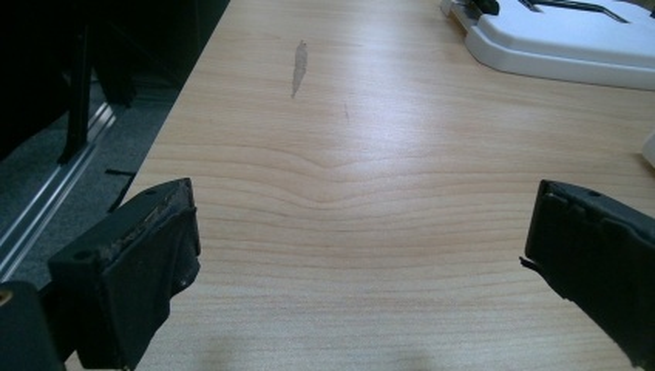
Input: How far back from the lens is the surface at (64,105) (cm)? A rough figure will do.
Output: 89 cm
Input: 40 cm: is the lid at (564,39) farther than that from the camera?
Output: nope
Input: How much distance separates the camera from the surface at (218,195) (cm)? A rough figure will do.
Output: 15 cm
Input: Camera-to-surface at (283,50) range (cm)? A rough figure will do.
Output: 26 cm
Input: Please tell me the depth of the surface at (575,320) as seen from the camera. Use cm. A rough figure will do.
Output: 13 cm
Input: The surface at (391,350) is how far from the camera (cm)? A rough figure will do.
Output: 11 cm
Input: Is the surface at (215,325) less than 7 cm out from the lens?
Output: nope
